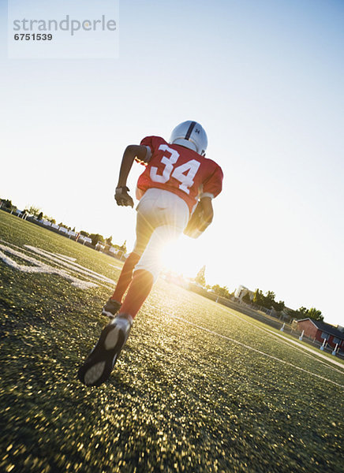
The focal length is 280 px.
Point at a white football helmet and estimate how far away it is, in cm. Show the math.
Location: (190, 136)
Edge pixels: (174, 128), (207, 145)
Apparent span = sqrt((207 - 174)**2 + (145 - 128)**2) = 37 px
Actual span ~ 22.0 cm
Depth = focal length * actual span / apparent span = 280 * 22.0 / 37 = 166.5 cm
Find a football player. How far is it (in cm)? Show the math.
Location: (156, 225)
Edge pixels: (95, 385), (196, 123)
Apparent span = sqrt((196 - 95)**2 + (385 - 123)**2) = 281 px
Actual span ~ 145.9 cm
Depth = focal length * actual span / apparent span = 280 * 145.9 / 281 = 145.4 cm
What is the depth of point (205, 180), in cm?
160.1
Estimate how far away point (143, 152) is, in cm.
155.8
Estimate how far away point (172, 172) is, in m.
1.46
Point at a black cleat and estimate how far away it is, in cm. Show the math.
Location: (106, 351)
Edge pixels: (86, 385), (128, 314)
Apparent span = sqrt((128 - 86)**2 + (385 - 314)**2) = 82 px
Actual span ~ 26.5 cm
Depth = focal length * actual span / apparent span = 280 * 26.5 / 82 = 90.5 cm
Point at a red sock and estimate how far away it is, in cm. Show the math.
Location: (137, 292)
Edge pixels: (128, 313), (147, 271)
Apparent span = sqrt((147 - 128)**2 + (313 - 271)**2) = 46 px
Actual span ~ 19.3 cm
Depth = focal length * actual span / apparent span = 280 * 19.3 / 46 = 117.5 cm
